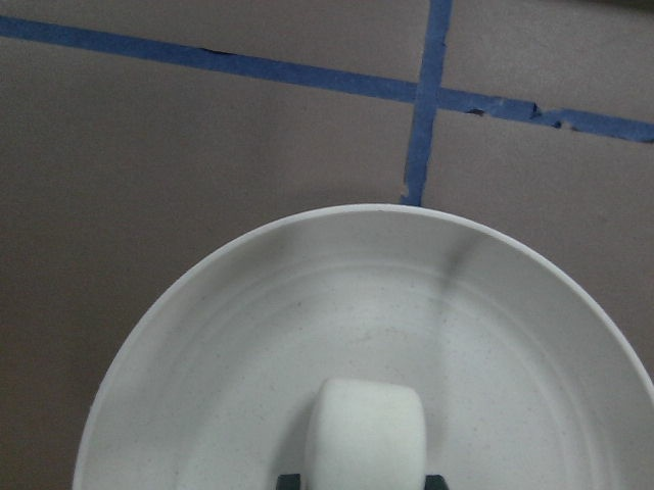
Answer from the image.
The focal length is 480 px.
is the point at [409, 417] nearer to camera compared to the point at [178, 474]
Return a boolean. true
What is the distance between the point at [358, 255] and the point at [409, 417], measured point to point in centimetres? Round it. 6
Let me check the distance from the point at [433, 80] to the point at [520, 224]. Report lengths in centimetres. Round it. 7
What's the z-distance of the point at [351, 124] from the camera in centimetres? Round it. 20
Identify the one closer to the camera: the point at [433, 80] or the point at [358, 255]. point at [358, 255]
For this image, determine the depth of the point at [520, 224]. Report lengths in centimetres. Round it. 20
